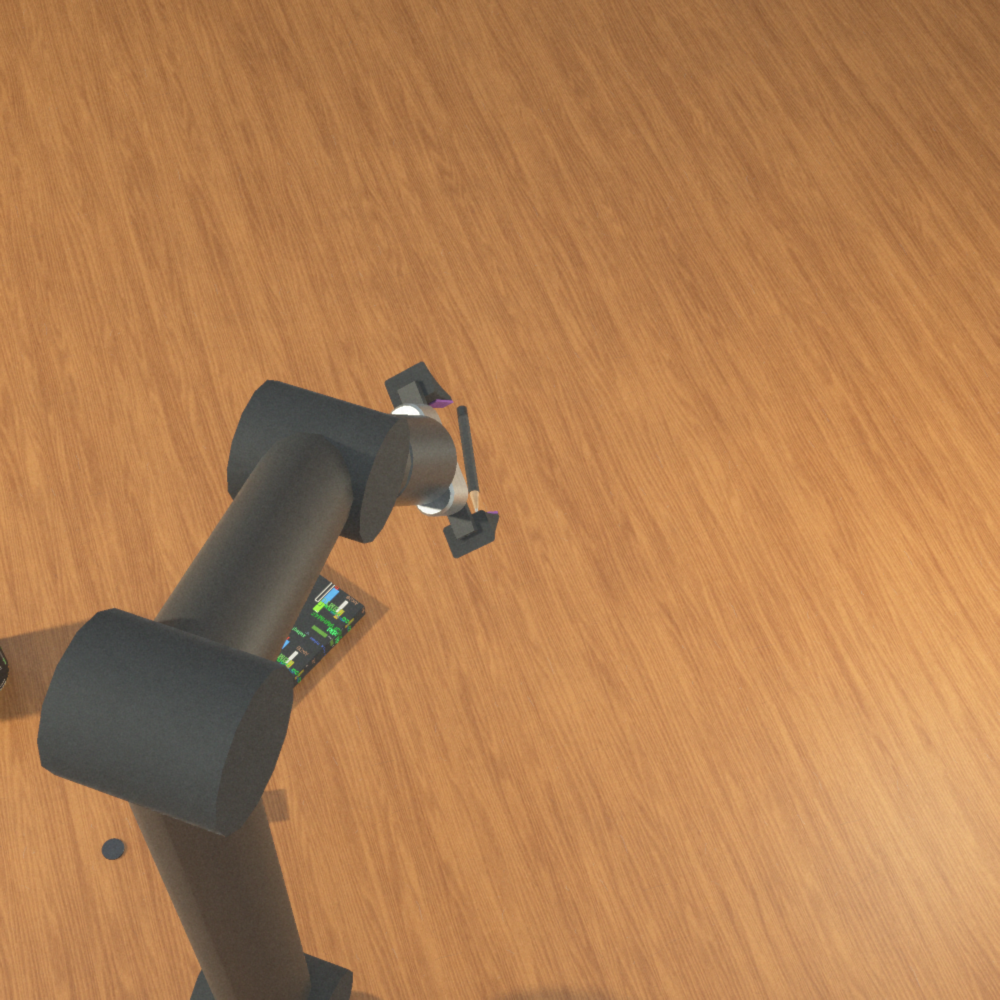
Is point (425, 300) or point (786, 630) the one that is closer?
point (786, 630)

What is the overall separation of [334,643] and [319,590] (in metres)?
0.06

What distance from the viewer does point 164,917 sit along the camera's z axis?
57.35 inches

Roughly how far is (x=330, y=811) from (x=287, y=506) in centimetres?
58.5

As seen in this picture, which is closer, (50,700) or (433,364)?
(50,700)

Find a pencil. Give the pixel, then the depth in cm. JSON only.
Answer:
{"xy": [468, 455], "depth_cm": 136.2}

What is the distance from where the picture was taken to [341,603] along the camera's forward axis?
1.63 meters

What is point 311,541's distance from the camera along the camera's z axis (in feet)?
3.29

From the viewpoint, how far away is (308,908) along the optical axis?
1.46 meters

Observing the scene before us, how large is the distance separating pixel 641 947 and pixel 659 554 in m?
0.42

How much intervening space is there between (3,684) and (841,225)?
111.1 cm

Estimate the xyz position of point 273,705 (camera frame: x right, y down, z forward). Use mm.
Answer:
(-119, 108, 848)

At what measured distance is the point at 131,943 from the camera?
1443mm

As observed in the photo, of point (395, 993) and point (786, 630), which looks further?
point (786, 630)

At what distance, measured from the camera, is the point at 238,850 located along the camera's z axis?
93.2 cm

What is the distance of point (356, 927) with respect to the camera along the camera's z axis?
4.769 ft

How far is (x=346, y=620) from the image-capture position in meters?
1.62

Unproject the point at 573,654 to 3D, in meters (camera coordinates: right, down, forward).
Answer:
(0.074, 0.155, 1.617)
